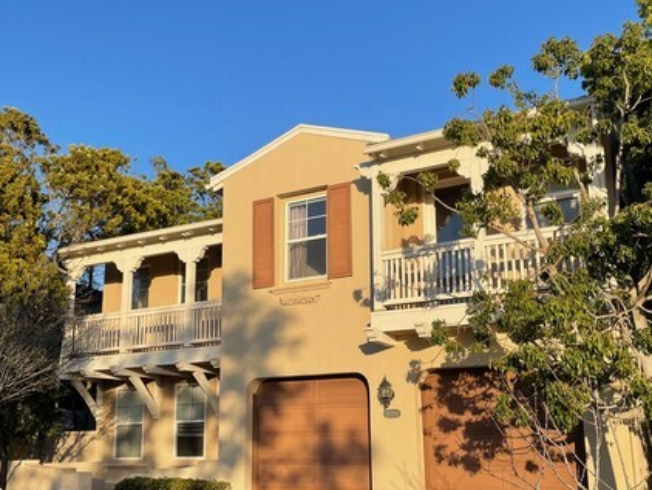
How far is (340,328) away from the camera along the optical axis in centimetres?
1400

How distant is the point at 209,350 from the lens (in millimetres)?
15916

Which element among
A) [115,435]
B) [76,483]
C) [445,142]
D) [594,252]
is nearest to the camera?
[594,252]

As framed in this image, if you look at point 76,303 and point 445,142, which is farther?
point 76,303

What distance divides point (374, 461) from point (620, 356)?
638 cm

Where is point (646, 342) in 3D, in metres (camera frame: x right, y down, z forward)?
(3.44, 1.05, 7.96)

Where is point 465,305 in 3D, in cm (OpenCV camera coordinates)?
(223, 96, 1178)

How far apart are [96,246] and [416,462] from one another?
10.2 m

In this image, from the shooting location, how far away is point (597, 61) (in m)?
9.57

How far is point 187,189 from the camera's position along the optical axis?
29.0 metres

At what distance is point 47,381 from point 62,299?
252 centimetres

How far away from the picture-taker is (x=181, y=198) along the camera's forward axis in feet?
87.4

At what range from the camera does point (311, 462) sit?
14.2m

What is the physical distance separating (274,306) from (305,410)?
218 cm

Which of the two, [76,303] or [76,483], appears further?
[76,303]

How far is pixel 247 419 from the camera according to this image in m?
14.8

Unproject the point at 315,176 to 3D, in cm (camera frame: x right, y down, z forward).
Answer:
(-21, -137, 1503)

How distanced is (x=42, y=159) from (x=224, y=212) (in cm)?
806

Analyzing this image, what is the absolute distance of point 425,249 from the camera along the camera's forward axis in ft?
41.0

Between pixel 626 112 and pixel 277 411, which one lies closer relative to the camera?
pixel 626 112

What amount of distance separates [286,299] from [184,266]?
16.3ft

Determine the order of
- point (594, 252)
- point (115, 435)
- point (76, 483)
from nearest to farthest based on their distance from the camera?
point (594, 252) → point (76, 483) → point (115, 435)

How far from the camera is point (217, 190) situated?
17241 millimetres
